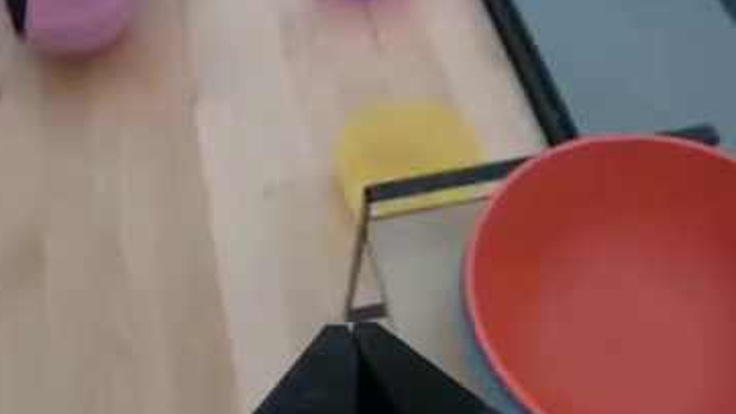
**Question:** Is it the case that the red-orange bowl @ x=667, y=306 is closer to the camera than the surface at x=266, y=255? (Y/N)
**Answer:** Y

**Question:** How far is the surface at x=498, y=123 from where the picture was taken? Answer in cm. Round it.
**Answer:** 61

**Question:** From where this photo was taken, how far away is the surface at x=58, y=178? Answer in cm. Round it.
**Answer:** 55

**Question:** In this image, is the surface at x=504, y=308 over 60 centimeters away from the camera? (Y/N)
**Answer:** N

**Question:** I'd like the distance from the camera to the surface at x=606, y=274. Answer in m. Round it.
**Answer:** 0.33

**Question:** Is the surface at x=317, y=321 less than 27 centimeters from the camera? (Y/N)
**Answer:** N

